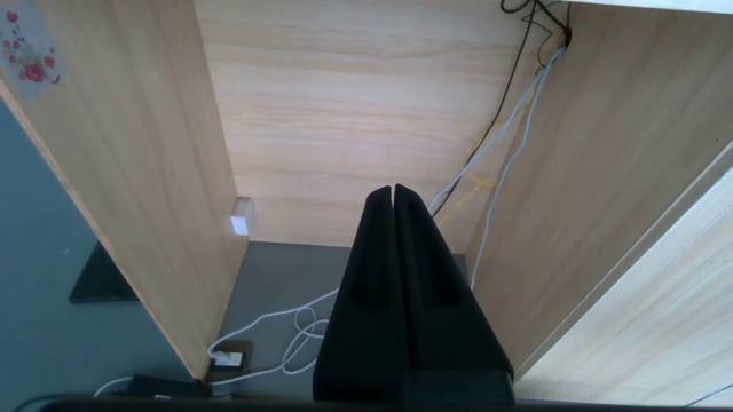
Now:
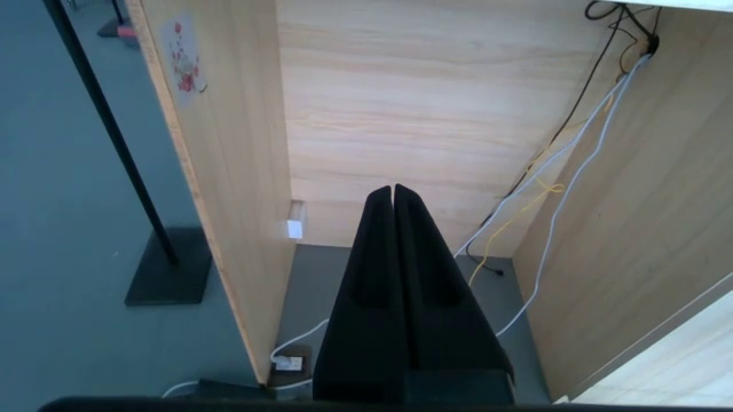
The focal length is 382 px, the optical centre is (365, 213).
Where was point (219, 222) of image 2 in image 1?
[105, 213]
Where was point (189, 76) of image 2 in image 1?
[35, 66]
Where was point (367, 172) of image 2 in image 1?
[308, 168]
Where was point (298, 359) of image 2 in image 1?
[238, 355]
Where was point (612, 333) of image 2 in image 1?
[535, 327]
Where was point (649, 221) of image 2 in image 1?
[563, 213]
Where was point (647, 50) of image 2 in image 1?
[564, 43]
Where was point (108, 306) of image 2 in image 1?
[53, 302]
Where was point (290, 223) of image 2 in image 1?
[234, 220]
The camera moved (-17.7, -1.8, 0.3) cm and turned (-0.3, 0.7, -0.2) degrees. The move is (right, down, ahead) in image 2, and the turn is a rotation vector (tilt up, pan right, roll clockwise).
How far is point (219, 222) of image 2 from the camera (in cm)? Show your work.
Match in image 1: (105, 213)
Lens distortion: small
Without the rotation = (105, 213) rotated by (0.3, -0.7, 0.2) degrees = (98, 210)
Parallax in x = 98 - 219 = -121 px
Pixels from centre = 98 - 365 = -267 px
Depth = (focal length × move right - pixels from centre × move ahead) / parallax = (382 × (-17.7) - (-267) × 0.3) / (-121) = (-6761.4 - (-80.1)) / (-121) = -6681.3 / (-121) = 55.2 cm
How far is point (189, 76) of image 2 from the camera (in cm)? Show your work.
Match in image 1: (35, 66)
Lens distortion: small
Without the rotation = (35, 66) rotated by (0.3, -0.7, 0.2) degrees = (27, 61)
Parallax in x = 27 - 189 = -162 px
Pixels from centre = 27 - 365 = -338 px
Depth = (focal length × move right - pixels from centre × move ahead) / parallax = (382 × (-17.7) - (-338) × 0.3) / (-162) = (-6761.4 - (-101.4)) / (-162) = -6660 / (-162) = 41.1 cm
